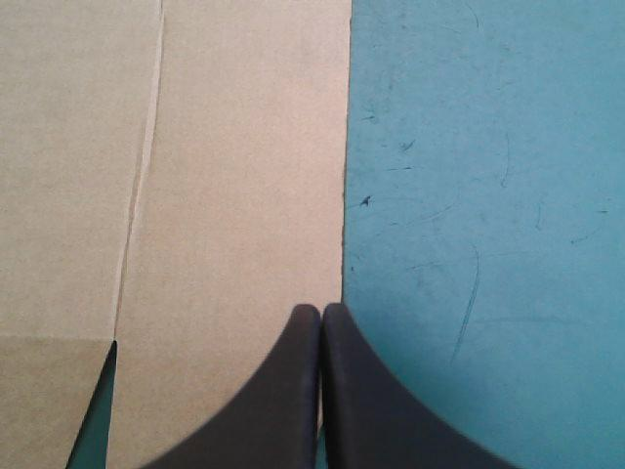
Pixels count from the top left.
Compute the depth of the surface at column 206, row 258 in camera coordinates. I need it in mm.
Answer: About 225 mm.
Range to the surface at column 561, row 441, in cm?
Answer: About 19.6 cm.
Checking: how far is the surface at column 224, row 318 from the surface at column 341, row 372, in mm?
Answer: About 140 mm.
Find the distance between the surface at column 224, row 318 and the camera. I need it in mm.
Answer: About 218 mm.
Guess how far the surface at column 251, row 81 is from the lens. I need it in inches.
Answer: About 9.6 in.
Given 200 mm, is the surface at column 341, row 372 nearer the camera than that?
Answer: Yes.
